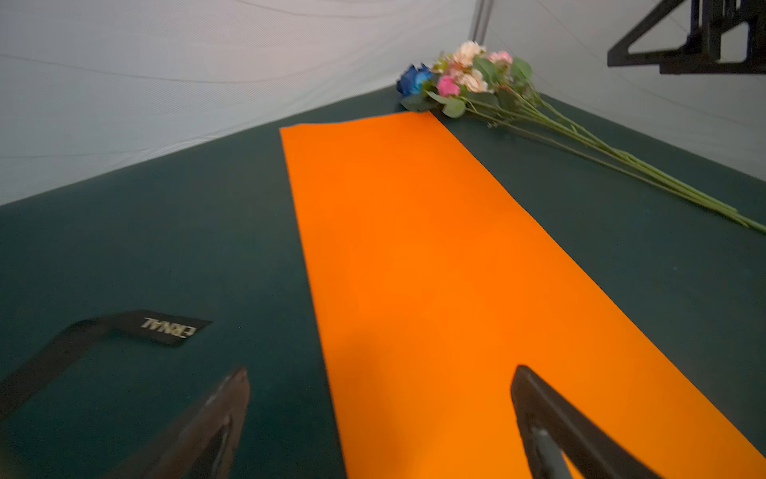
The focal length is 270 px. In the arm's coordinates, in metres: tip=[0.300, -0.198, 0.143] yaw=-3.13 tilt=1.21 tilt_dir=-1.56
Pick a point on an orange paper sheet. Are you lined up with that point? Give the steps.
Orange paper sheet: at (451, 295)
Where the gripper would land, going straight down: (377, 444)
Gap right in the picture ≈ 0.074 m
Gap up in the picture ≈ 0.114 m
Picture right, in the arm's axes = (cos(yaw), sin(yaw)) = (cos(-3.13), sin(-3.13)) = (-1.000, -0.012)
Picture up, in the arm's axes = (-sin(yaw), cos(yaw)) = (0.012, -1.000)
Move = gap right × picture right + gap up × picture up = 0.074 × (-1.000, -0.012) + 0.114 × (0.012, -1.000) = (-0.073, -0.115) m
Goal = tip + move = (0.300, -0.198) + (-0.073, -0.115) = (0.227, -0.313) m
Length of the move = √((-0.073)² + (-0.115)²) = 0.136 m
Lined up (within 0.02 m)? 0.136 ≥ 0.02, so no
